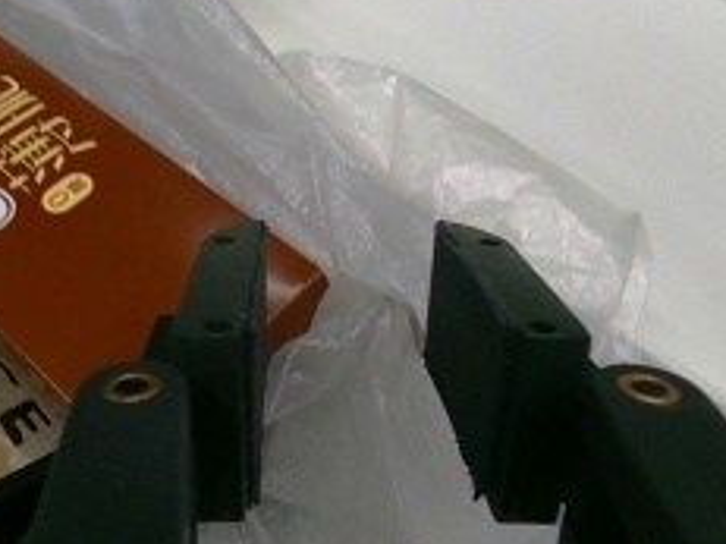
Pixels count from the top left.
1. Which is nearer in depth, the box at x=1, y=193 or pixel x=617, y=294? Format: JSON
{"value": "box at x=1, y=193"}
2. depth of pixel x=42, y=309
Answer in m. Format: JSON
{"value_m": 0.13}
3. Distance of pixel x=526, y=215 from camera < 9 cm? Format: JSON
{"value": false}
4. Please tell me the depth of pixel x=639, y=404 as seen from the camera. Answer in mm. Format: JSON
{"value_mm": 72}
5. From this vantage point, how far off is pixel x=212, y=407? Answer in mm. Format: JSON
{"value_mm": 75}
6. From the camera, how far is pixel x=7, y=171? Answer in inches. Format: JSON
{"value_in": 6}
